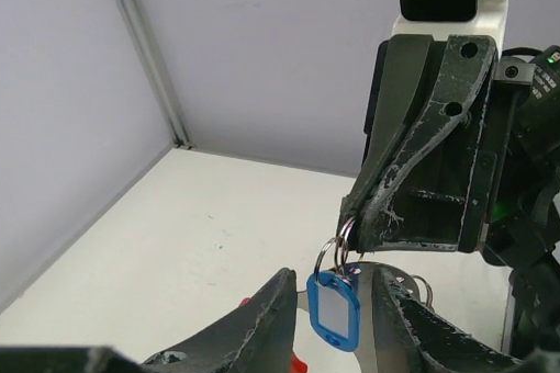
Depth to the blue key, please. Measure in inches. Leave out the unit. 6
